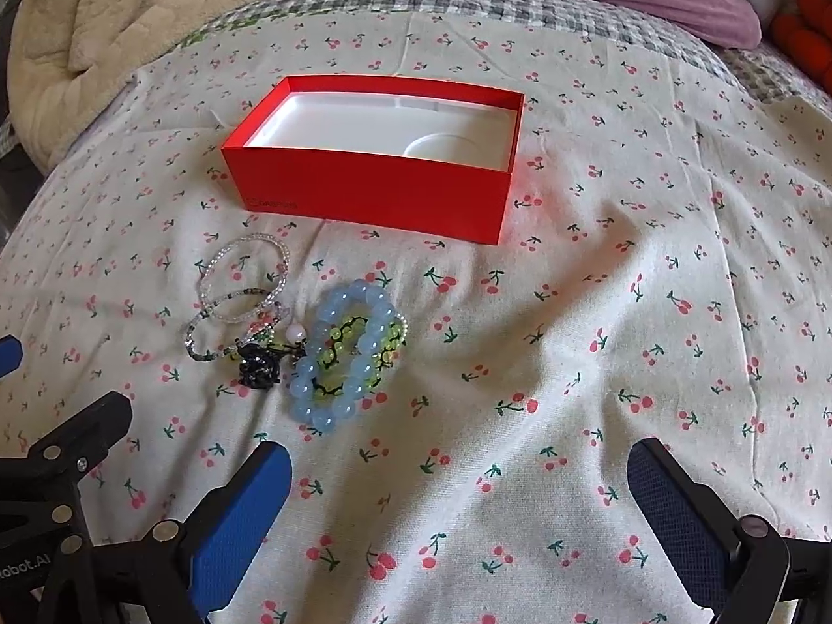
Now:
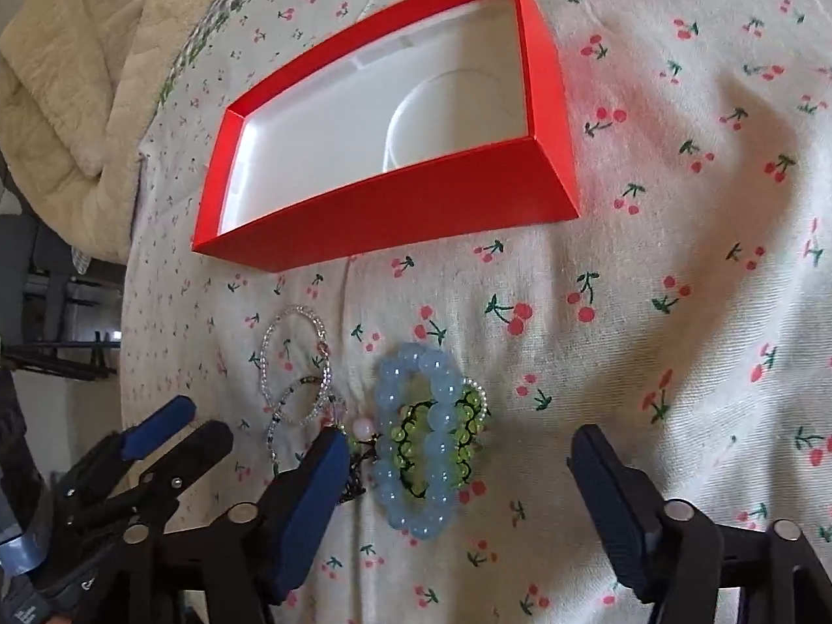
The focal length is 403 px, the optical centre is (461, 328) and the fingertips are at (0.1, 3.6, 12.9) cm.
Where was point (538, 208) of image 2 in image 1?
[472, 232]
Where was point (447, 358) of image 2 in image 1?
[387, 296]
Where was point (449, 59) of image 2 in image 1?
[458, 129]
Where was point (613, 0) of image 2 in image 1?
[558, 141]
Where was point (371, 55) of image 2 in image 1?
[408, 102]
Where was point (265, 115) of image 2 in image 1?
[309, 98]
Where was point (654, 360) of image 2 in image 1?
[530, 323]
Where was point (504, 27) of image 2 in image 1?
[499, 126]
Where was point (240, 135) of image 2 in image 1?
[282, 100]
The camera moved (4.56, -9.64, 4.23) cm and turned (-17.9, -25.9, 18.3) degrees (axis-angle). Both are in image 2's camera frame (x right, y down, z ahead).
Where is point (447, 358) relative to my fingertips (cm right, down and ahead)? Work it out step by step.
In image 1: (387, 296)
Lens distortion: small
Corrected for the turn = (387, 296) rotated by (17.9, 25.9, -18.3) degrees = (543, 157)
Disparity in y = 157 − 358 = -201 px
Pixels from centre = 157 − 328 = -171 px
Depth = (focal length × move down − pixels from centre × move ahead) / disparity = (403 × (-9.64) − (-171) × 4.23) / (-201) = (-3884.92 − (-723.33)) / (-201) = -3161.59 / (-201) = 15.7 cm
Right of the camera = (x − centre x) × depth / focal length = (447 − 461) × 15.7 / 403 = -0.5 cm
Down from the camera = (y − centre y) × depth / focal length = (358 − 328) × 15.7 / 403 = 1.2 cm
Offset = (right, down, depth) − fingertips = (-0.5, 1.2, 15.7) − (0.1, 3.6, 12.9) = (-0.6, -2.4, 2.8) cm
Is that point where the fingertips would close? no
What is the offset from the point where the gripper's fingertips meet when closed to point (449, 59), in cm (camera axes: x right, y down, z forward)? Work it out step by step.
In image 1: (458, 129)
Lens distortion: too large to triangulate
Depth by eye ≈ 13.3 cm
Right of the camera ≈ -0.5 cm
Down from the camera ≈ -10.6 cm
Offset = (right, down, depth) − fingertips = (-0.5, -10.6, 13.3) − (0.1, 3.6, 12.9) = (-0.6, -14.2, 0.4) cm
Is that point where the fingertips would close? no
